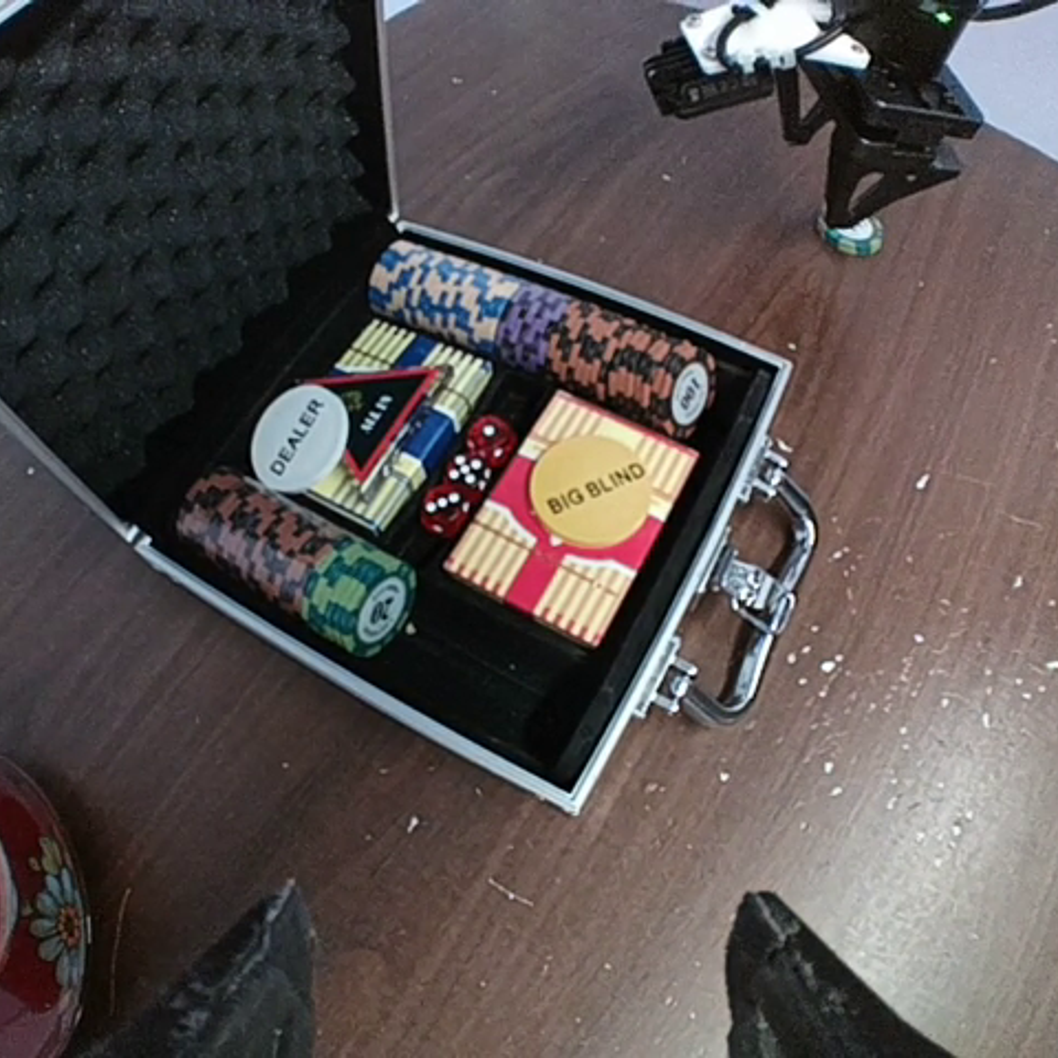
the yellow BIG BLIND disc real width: 4.5cm.
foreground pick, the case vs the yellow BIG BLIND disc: The case.
